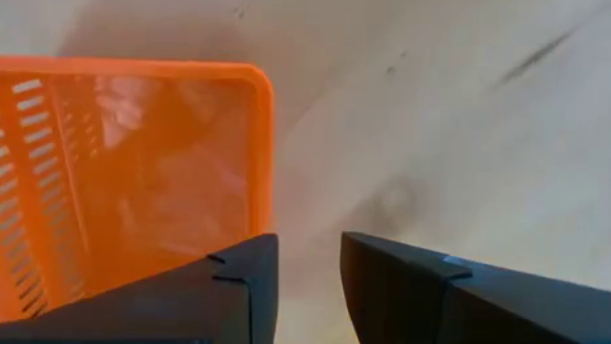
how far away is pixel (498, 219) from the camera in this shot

0.204 metres.

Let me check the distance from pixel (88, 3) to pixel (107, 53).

0.019 metres.

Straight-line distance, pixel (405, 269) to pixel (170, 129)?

0.132 metres.

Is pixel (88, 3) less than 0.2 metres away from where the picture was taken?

Yes.

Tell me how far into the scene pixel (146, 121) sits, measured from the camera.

0.174 metres.

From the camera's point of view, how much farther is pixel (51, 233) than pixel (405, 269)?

0.098 metres.

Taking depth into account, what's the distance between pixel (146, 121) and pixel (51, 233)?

0.062 metres.

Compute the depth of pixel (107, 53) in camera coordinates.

0.161 metres.

